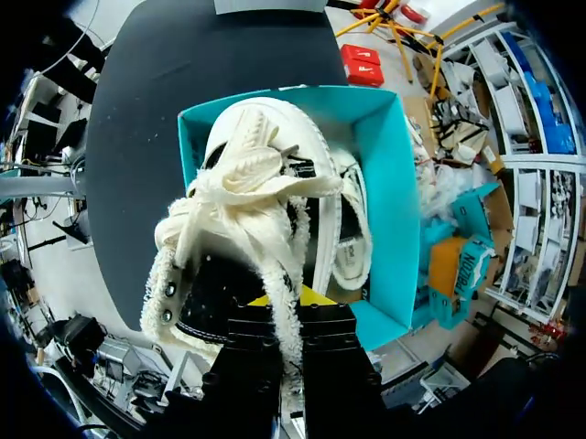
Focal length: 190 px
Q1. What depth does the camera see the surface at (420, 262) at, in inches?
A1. It's about 47.7 in away.

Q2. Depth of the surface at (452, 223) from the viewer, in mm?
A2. I'd estimate 1068 mm.

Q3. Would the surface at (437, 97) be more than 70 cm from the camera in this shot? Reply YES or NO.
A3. YES

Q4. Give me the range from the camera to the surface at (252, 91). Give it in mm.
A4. Depth: 318 mm.

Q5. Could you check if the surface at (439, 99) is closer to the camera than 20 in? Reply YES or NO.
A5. NO

